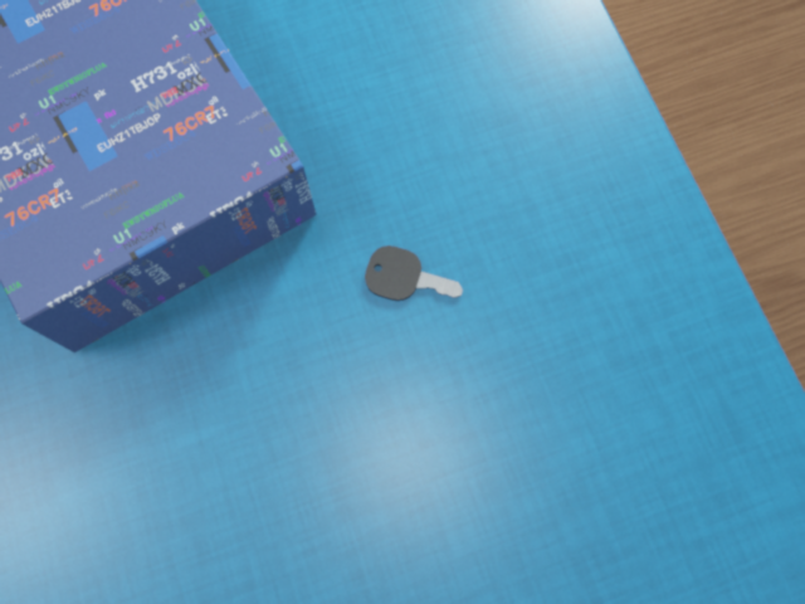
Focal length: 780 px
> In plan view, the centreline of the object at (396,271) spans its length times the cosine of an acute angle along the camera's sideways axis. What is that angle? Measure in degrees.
17 degrees
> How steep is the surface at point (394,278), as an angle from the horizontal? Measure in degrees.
0 degrees
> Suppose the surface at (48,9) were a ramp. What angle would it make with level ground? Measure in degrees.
0 degrees
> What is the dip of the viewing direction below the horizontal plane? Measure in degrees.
73 degrees
